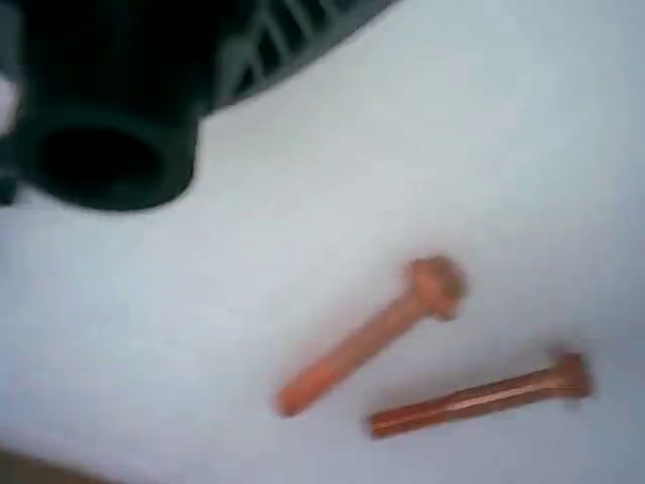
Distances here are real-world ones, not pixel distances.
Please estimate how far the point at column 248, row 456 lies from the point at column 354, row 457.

The direct distance between the point at column 248, row 456 and the point at column 354, row 457 works out to 1.8 inches.

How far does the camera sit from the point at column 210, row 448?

Relative to the camera, the point at column 210, row 448 sits at a depth of 8.0 inches.

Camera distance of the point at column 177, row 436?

The point at column 177, row 436 sits 8.0 inches from the camera.

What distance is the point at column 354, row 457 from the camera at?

The range from the camera to the point at column 354, row 457 is 7.9 inches.

